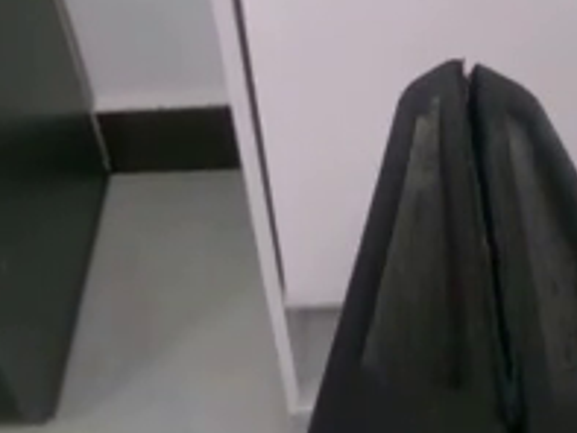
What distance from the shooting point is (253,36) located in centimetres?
49.6

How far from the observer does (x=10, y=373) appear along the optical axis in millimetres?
724

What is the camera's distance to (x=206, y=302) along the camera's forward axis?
2.799 ft

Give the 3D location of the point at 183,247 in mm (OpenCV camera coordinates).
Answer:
(-94, 26, 893)

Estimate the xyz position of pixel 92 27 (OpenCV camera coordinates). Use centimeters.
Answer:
(-17.1, -16.7, 85.9)

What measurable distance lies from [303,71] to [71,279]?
401mm

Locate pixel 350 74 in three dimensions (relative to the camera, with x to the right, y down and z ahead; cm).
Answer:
(3.3, -7.7, 51.4)

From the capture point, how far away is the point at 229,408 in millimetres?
787

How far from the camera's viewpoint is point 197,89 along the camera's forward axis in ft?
2.959

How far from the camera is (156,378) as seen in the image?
812 millimetres

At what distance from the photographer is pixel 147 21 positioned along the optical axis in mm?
852

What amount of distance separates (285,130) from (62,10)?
369mm

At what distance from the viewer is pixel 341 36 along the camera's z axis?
49.6cm

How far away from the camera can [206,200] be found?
91.8 centimetres
